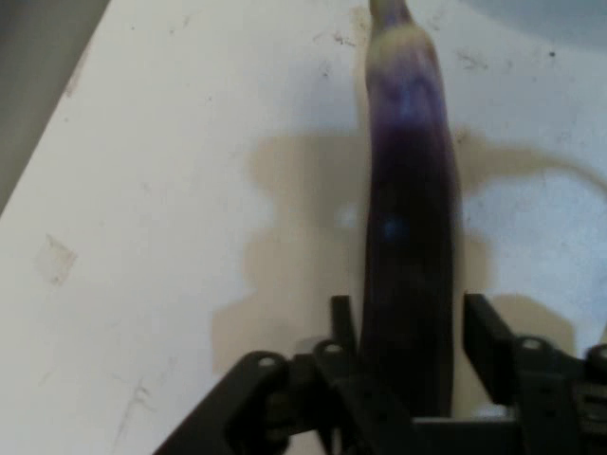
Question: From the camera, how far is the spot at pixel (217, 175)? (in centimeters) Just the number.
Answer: 25.9

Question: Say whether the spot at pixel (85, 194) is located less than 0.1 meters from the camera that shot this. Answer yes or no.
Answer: no

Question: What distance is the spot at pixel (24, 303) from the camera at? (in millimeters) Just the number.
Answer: 285

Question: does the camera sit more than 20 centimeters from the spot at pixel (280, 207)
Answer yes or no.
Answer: yes

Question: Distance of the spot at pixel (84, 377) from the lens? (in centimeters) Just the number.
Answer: 27.7

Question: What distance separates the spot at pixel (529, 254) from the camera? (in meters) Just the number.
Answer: 0.227

